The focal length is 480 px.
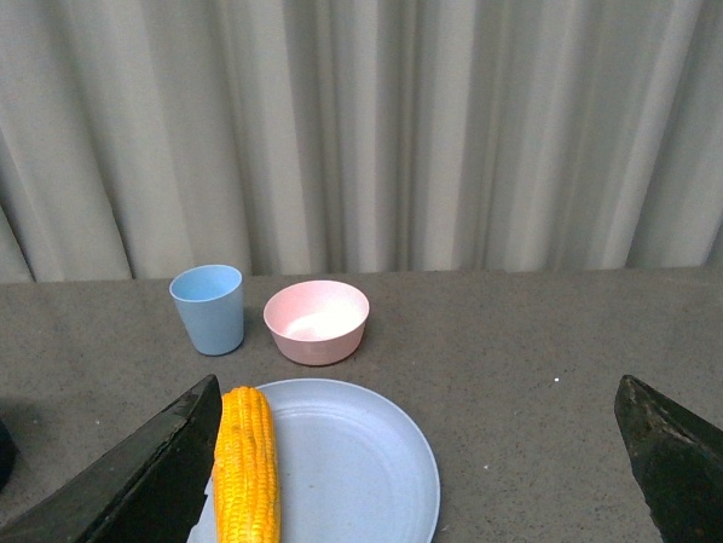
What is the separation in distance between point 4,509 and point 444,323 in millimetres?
461

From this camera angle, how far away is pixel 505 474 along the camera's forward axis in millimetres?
402

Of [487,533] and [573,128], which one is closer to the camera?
[487,533]

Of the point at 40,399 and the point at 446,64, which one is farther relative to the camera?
the point at 446,64

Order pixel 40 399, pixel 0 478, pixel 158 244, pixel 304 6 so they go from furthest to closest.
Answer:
pixel 158 244
pixel 304 6
pixel 40 399
pixel 0 478

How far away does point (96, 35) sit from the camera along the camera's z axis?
56.0 cm

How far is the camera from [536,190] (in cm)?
65.8

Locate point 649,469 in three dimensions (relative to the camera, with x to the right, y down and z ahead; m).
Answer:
(0.054, 0.037, 0.087)

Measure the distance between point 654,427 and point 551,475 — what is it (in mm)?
362

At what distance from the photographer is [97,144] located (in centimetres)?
63.4

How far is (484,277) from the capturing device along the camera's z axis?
0.695 metres

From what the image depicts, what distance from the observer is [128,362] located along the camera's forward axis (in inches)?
21.41

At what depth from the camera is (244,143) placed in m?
0.650

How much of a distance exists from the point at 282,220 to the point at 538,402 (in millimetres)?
408

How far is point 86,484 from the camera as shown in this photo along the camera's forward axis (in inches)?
2.69

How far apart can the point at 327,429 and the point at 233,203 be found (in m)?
0.362

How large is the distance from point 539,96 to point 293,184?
337 millimetres

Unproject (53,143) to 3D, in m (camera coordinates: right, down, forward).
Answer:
(-0.382, -0.159, 0.601)

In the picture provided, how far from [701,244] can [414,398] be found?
20.48 inches

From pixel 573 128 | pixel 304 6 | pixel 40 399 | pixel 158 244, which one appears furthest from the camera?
pixel 158 244

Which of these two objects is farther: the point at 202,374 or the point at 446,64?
the point at 446,64

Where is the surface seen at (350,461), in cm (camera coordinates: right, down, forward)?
(-1.0, 16.3, 41.1)

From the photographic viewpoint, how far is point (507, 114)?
25.39 inches
